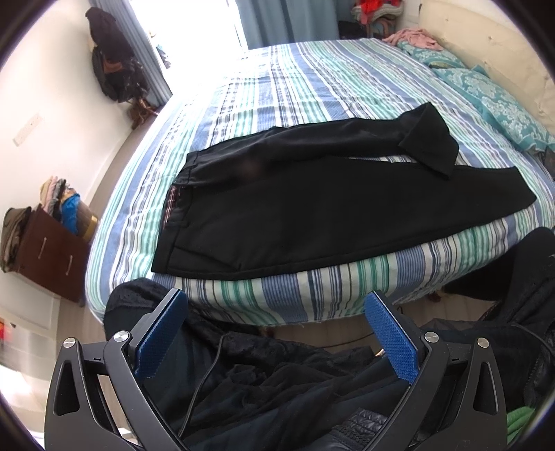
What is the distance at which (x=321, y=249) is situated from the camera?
0.30 meters

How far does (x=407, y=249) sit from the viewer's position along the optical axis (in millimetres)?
285

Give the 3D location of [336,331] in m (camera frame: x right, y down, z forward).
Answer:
(0.209, 0.342, 0.644)

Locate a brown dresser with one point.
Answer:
(48,256)

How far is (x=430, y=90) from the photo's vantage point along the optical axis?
58.8 centimetres

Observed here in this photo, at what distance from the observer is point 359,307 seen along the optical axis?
13.17 inches

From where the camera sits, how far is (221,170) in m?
0.40

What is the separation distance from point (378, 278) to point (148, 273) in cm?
39.2

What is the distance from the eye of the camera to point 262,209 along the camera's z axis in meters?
0.36

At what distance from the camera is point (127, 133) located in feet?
6.39

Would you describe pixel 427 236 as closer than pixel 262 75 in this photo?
Yes

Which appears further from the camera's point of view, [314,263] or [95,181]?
[95,181]

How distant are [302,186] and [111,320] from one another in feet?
1.22

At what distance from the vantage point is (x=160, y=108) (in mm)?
2116

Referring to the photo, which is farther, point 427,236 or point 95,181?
point 95,181

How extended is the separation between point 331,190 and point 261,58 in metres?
1.21

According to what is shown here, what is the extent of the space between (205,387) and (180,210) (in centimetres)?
32.7

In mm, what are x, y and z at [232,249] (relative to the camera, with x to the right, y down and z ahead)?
(-66, 30, 327)
